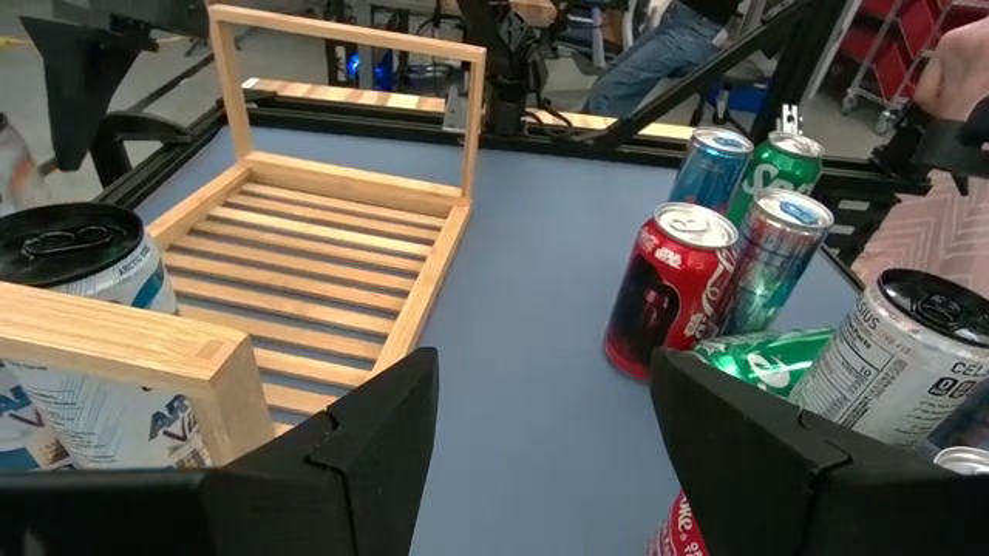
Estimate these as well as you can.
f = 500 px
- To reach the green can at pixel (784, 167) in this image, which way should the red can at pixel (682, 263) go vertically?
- up
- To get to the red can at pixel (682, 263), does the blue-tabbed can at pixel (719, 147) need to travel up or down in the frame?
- down
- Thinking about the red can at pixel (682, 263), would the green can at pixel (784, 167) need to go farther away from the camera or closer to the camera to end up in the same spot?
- closer
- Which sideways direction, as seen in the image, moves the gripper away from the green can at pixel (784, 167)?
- left
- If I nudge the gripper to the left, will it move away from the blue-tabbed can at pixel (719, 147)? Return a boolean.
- true
